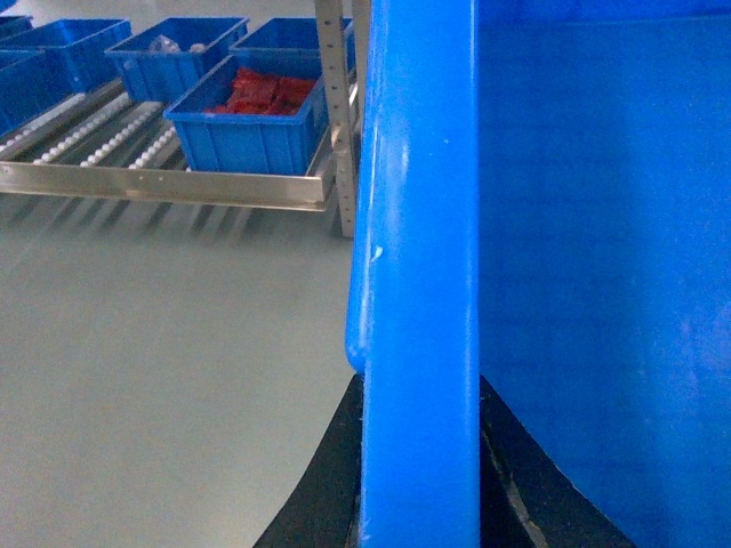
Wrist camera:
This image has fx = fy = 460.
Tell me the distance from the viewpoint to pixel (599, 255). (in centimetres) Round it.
I'd estimate 23 centimetres.

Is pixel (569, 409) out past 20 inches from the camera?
No.

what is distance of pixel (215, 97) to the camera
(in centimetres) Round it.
It's 140 centimetres away.

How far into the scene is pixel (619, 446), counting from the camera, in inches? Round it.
The depth is 8 inches.

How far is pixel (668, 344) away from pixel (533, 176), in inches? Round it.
Roughly 4 inches.

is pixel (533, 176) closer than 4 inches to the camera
No.

